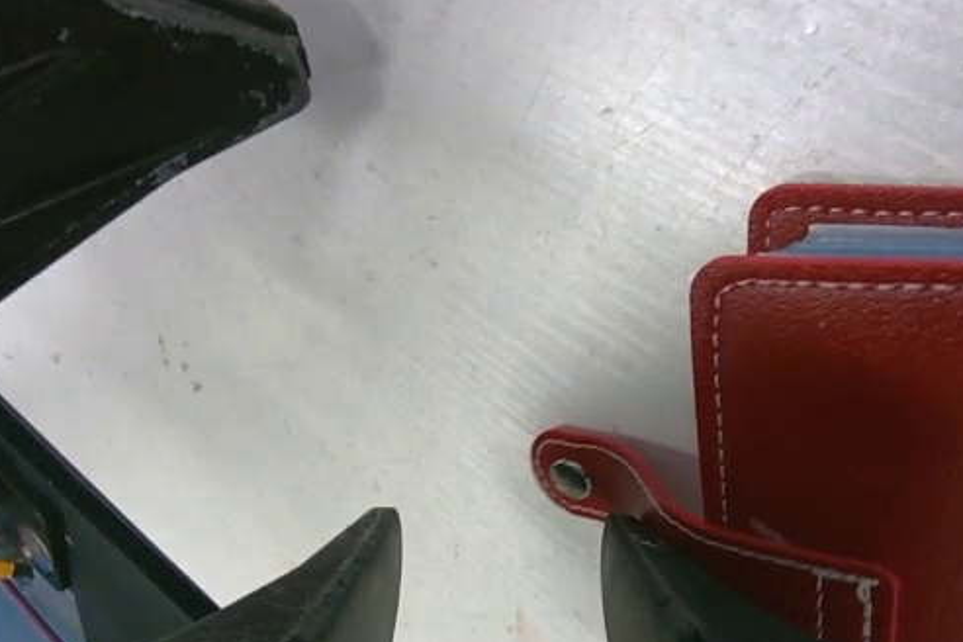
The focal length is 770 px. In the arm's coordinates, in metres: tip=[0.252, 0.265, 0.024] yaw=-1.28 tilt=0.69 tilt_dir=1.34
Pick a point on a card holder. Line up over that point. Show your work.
Card holder: pixel (920, 419)
Spot straight below the gripper: (550, 484)
Error right in the picture ≈ 0.064 m
Error up in the picture ≈ 0.047 m
Picture right, in the arm's axes = (cos(yaw), sin(yaw)) = (cos(-1.28), sin(-1.28)) = (0.287, -0.958)
Picture up, in the arm's axes = (-sin(yaw), cos(yaw)) = (0.958, 0.287)
Move = error right × picture right + error up × picture up = 0.064 × (0.287, -0.958) + 0.047 × (0.958, 0.287) = (0.063, -0.048) m
Goal = tip + move = (0.252, 0.265) + (0.063, -0.048) = (0.315, 0.217) m
Length of the move = √(0.063² + (-0.048)²) = 0.079 m
Lined up before moving (within 0.02 m)? 0.079 ≥ 0.02, so no
